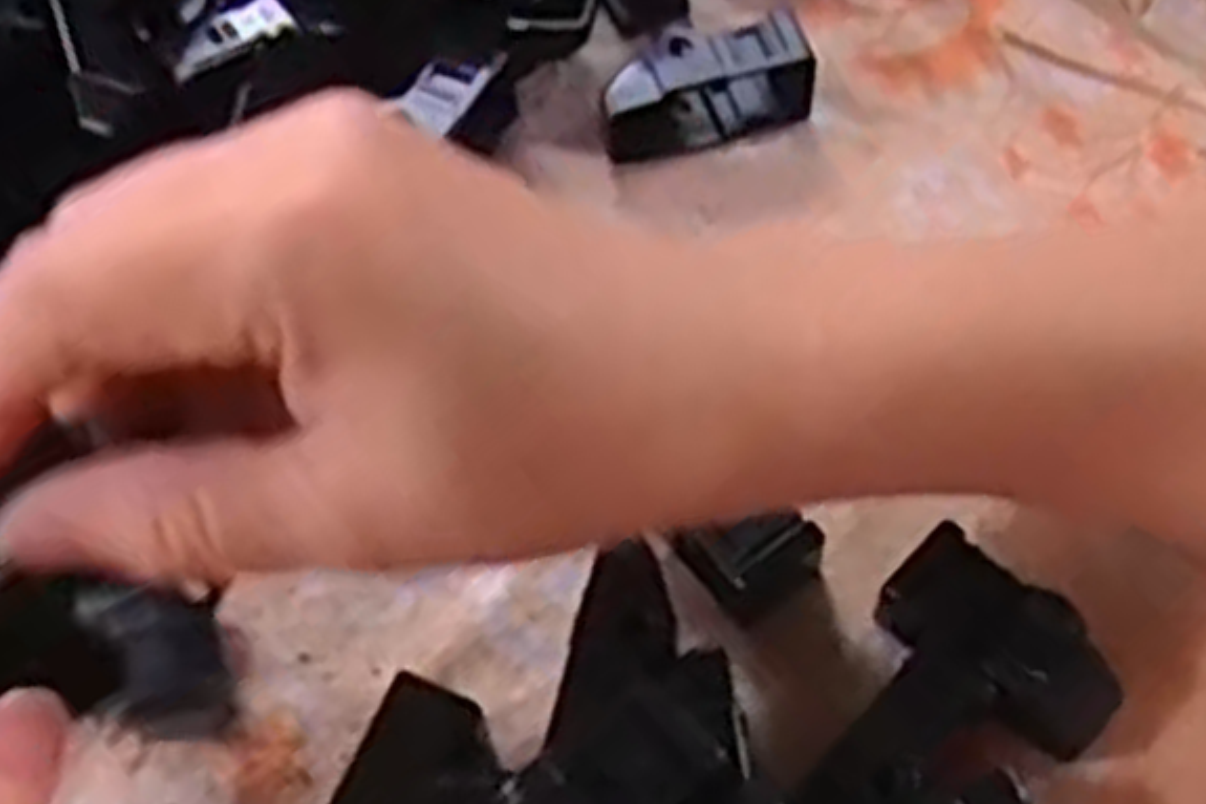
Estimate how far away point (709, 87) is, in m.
0.356
